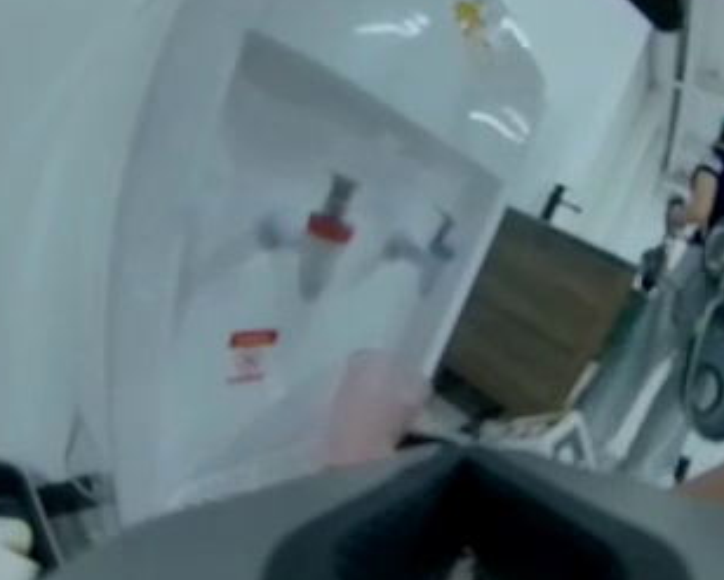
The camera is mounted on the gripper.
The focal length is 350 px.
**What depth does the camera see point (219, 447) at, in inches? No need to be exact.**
10 inches

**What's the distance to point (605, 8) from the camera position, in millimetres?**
884 millimetres

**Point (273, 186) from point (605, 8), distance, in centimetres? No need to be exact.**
152 centimetres

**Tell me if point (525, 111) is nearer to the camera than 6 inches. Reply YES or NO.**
NO

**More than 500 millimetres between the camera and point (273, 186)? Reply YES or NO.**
NO

